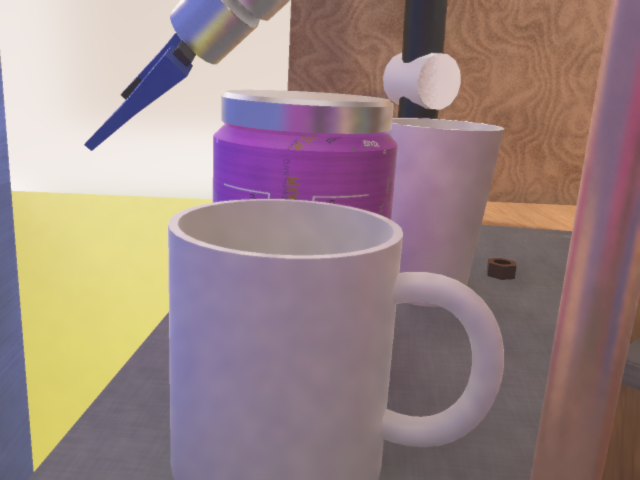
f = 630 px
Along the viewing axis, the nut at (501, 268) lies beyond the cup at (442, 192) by 3.3 inches.
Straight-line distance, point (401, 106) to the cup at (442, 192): 12.0 inches.
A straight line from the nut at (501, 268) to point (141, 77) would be 13.2 inches long.
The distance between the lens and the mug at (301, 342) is 7.1 inches.
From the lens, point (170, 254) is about 7.8 inches away.
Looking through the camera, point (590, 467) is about 7.9 inches away.
